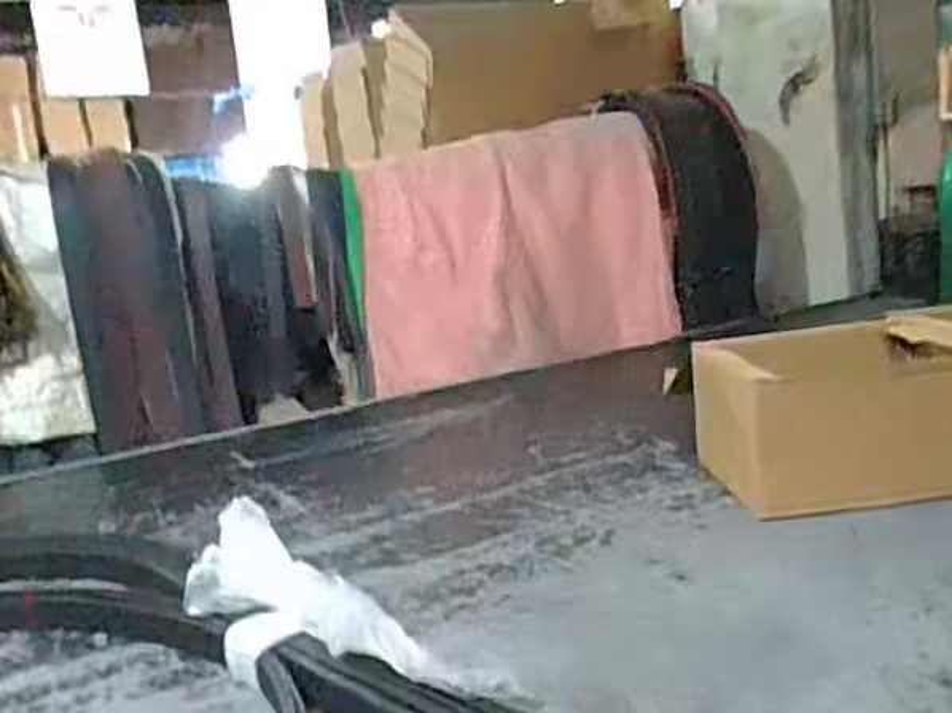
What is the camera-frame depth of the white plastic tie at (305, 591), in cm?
68.0
